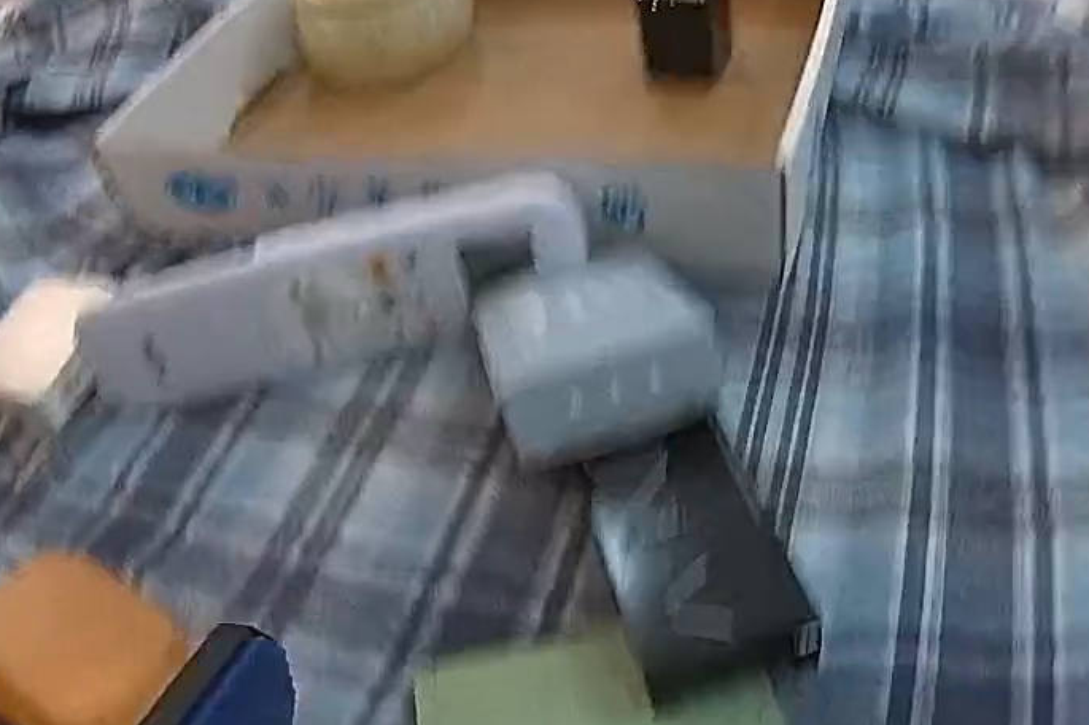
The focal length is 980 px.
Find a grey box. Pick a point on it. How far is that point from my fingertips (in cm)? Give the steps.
Where the fingertips would meet: at (696, 623), depth ≈ 12.9 cm
Grey box: at (600, 358), depth ≈ 20.1 cm
Ahead = object depth - fingertip depth = 20.1 - 12.9 = 7.2 cm
Right of the fingertips ≈ -1.9 cm
Down from the fingertips ≈ -3.6 cm
Distance = √(ahead² + right² + down²) = √(7.2² + (-1.9)² + (-3.6)²) = 8.3 cm
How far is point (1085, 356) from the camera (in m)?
0.240
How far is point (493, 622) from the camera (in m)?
0.201
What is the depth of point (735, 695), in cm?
18.1
